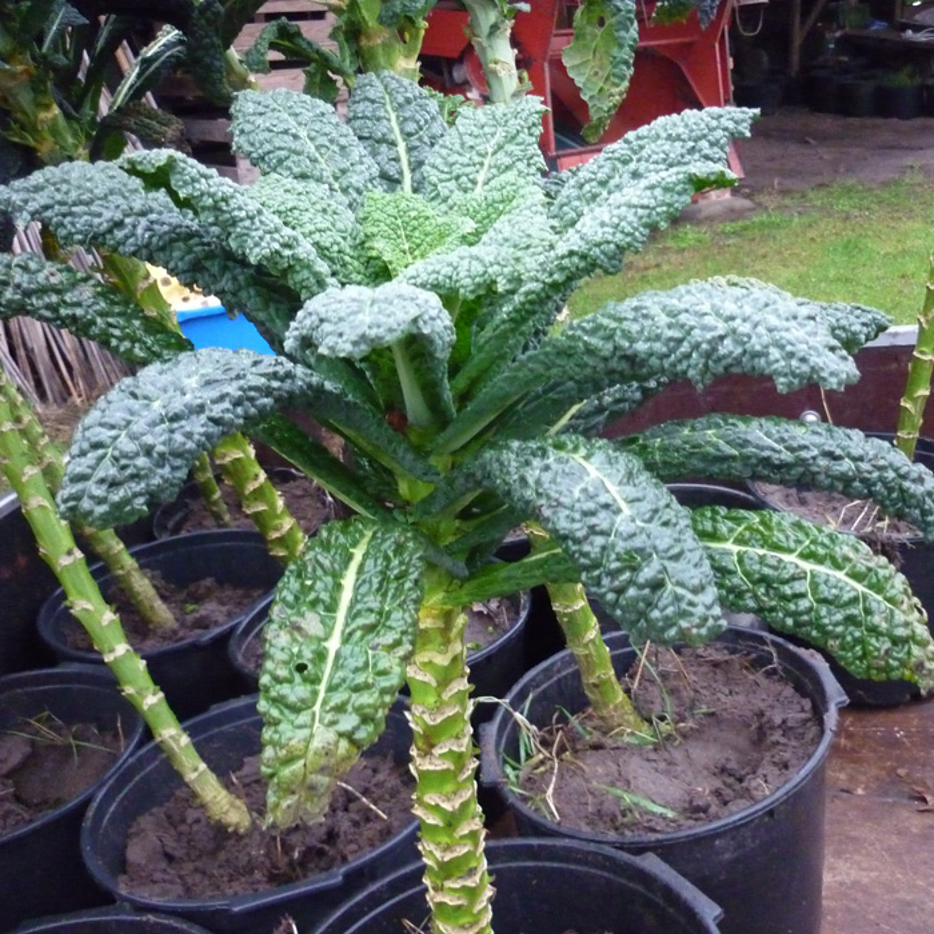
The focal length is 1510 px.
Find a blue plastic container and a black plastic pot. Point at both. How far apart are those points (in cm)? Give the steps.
Blue plastic container: pixel (220, 330), depth: about 200.8 cm
Black plastic pot: pixel (481, 662), depth: about 156.2 cm
Difference across the image: about 51.5 cm
Depth difference = 200.8 - 156.2 = 44.6 cm
Distance = sqrt(difference across the image^2 + depth difference^2) = sqrt(51.5^2 + 44.6^2) = 68.1 cm
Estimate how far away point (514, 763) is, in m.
1.42
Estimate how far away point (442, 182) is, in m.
1.12
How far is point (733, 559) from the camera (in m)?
1.06
